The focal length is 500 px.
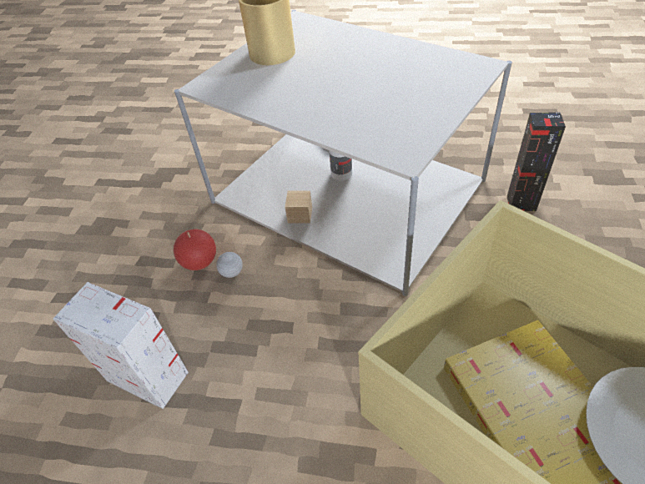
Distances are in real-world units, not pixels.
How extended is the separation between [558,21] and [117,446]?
1.42 m

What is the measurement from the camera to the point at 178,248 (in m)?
0.82

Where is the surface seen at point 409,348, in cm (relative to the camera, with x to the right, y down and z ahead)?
(11.4, 14.0, 65.9)

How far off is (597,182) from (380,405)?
0.63 meters

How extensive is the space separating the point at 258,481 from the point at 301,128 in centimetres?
46.5

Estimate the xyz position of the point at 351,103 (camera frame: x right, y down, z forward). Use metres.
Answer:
(0.043, -0.202, 0.730)

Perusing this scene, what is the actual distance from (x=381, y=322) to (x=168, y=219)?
0.45 metres

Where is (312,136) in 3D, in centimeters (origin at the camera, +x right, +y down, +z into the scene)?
(-1.4, -14.4, 68.4)

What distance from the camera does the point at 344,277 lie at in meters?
0.82

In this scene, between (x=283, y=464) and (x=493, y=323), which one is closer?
(x=283, y=464)

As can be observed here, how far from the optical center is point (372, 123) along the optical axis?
0.69 m

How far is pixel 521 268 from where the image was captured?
0.72m

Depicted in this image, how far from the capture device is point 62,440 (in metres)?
0.68

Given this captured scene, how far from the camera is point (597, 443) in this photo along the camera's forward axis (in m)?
0.58

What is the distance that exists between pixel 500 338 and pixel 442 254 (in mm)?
188

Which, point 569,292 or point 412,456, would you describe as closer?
point 412,456

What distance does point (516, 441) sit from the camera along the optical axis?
60.4 cm

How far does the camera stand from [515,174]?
33.96 inches

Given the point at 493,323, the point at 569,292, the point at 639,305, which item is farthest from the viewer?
the point at 493,323

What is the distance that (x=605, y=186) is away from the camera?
0.92 meters

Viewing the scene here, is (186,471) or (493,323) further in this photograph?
(493,323)

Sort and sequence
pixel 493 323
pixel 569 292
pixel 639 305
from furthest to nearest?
pixel 493 323 → pixel 569 292 → pixel 639 305

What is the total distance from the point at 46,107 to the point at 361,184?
2.756ft
